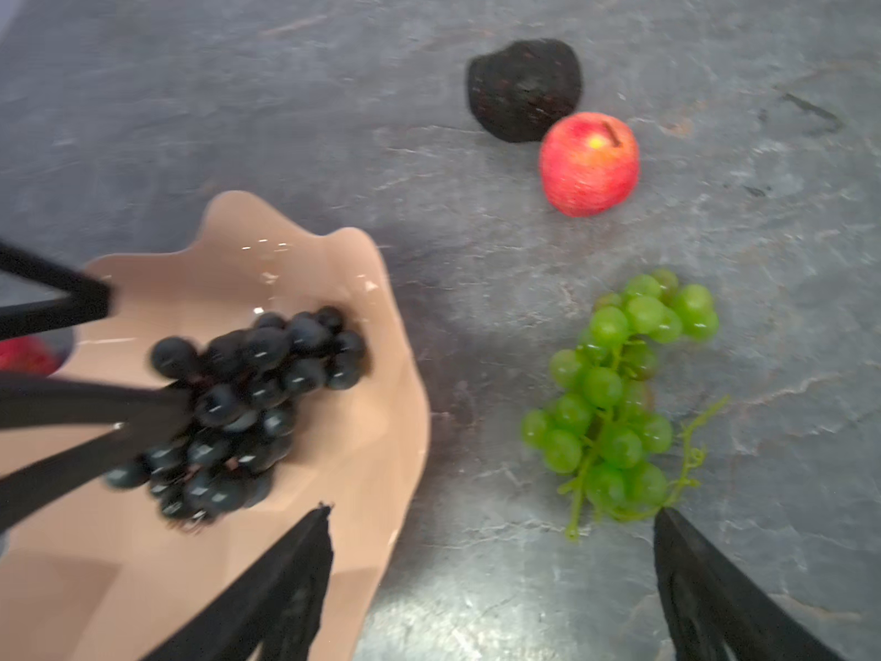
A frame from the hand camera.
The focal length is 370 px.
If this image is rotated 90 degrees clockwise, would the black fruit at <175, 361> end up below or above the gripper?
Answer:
above
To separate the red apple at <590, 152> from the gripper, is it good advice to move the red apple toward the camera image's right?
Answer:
yes
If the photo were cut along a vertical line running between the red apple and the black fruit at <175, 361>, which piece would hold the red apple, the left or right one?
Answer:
right
